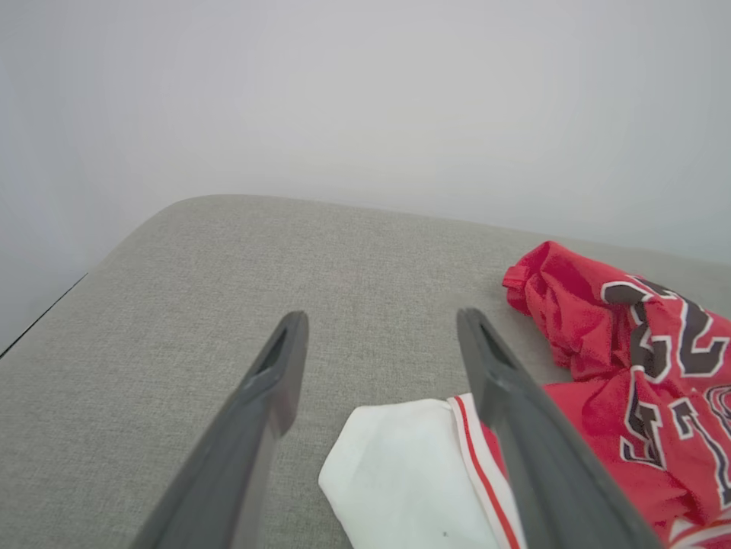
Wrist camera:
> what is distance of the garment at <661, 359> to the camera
It's roughly 20.6 cm from the lens.
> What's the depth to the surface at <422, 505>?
19.5 cm, roughly.
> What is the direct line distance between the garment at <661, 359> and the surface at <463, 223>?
Best guess: 25.3 cm.
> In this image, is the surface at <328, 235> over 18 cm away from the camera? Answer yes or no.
Yes.
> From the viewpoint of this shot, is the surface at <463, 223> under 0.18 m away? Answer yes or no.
No.
